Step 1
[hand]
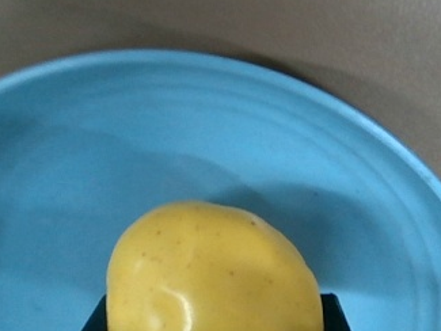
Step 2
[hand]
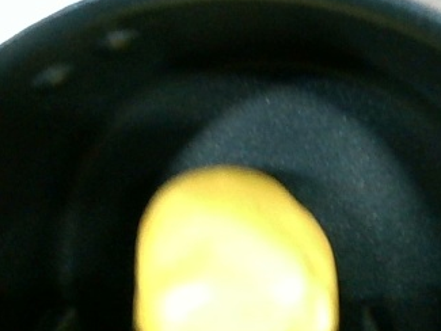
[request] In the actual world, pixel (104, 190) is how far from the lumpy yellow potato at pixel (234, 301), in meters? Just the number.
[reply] 0.060
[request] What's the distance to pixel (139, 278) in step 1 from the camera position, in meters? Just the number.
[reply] 0.139
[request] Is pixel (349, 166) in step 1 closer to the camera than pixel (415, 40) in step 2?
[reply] No
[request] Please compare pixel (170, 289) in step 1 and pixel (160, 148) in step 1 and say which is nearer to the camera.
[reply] pixel (170, 289) in step 1
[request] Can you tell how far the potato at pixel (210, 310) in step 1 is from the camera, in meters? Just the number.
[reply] 0.133
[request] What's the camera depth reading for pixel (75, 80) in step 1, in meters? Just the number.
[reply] 0.147
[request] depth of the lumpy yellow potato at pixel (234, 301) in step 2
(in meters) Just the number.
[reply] 0.136
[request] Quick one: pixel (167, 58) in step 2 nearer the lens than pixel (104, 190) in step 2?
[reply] Yes
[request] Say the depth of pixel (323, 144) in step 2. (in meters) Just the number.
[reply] 0.167
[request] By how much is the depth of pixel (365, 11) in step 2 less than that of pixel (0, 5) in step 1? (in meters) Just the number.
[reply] 0.066
